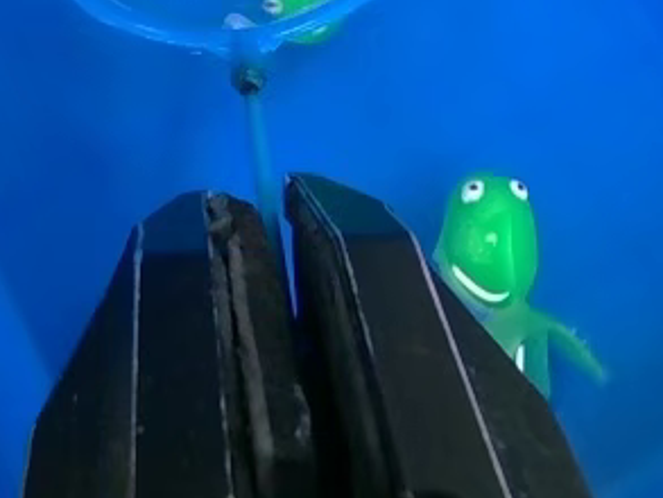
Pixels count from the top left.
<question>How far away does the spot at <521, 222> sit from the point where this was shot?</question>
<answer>0.155 m or so.</answer>
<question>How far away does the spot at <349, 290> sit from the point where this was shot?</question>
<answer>0.071 m or so.</answer>
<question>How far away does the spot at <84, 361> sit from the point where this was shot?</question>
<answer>0.066 m or so.</answer>
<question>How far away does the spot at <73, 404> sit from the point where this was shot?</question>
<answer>0.063 m or so.</answer>
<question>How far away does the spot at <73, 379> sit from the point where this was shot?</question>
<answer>0.065 m or so.</answer>
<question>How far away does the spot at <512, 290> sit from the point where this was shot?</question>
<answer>0.152 m or so.</answer>
